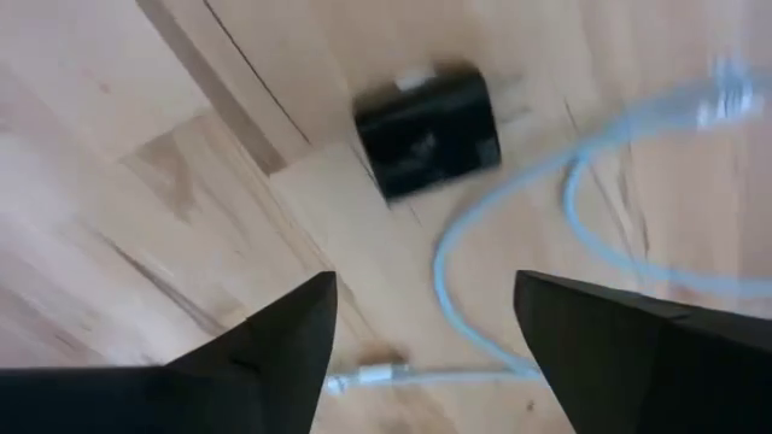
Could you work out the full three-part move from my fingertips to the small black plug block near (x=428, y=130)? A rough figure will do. 0.00 m to the right, 0.04 m up, 0.03 m forward
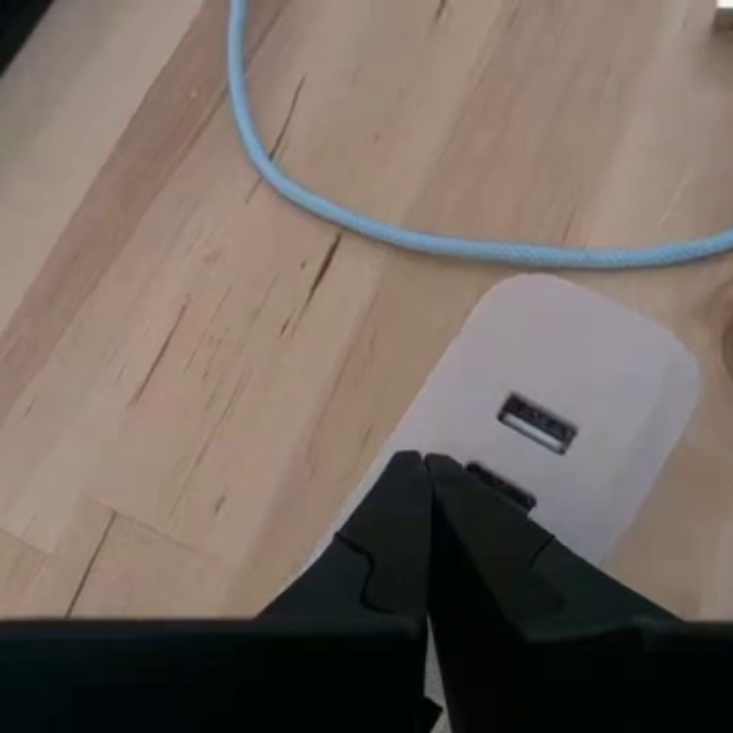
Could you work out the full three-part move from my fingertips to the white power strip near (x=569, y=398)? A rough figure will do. 0.03 m to the right, 0.00 m up, 0.03 m forward
